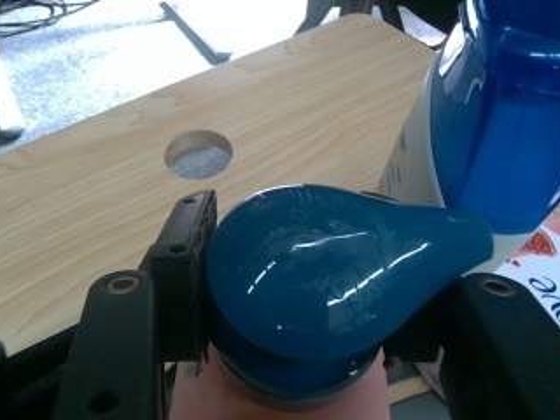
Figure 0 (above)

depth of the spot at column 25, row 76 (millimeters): 1256
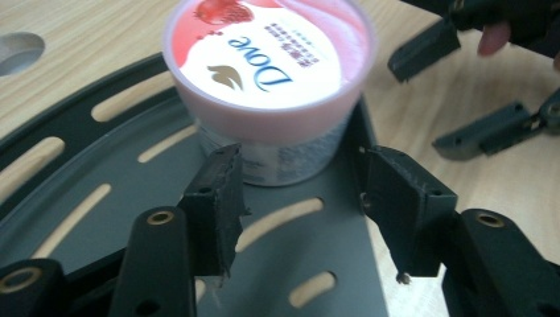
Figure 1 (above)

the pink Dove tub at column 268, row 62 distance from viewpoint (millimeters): 121
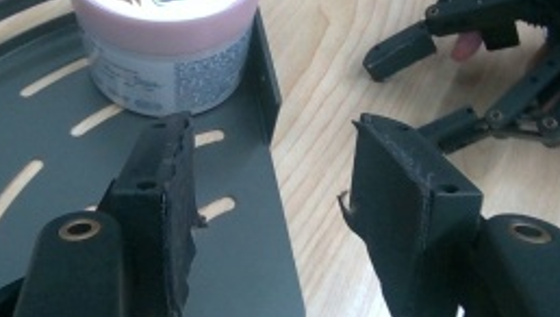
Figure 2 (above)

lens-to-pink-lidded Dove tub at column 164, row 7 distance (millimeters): 199
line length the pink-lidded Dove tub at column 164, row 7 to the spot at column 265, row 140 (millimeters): 90
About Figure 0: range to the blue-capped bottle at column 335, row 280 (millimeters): 71
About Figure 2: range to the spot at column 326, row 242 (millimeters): 233
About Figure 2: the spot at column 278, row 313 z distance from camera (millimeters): 209
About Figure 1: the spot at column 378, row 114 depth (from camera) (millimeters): 201
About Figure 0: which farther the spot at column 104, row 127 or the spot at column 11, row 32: spot at column 11, row 32
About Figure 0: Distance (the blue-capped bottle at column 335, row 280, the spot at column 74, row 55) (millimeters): 1589
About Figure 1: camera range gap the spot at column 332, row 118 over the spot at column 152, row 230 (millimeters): 61
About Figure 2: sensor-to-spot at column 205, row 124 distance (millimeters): 256
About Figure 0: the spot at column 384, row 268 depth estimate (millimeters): 73
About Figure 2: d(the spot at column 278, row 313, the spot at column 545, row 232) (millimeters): 152
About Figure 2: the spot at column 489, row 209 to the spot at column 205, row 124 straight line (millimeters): 157
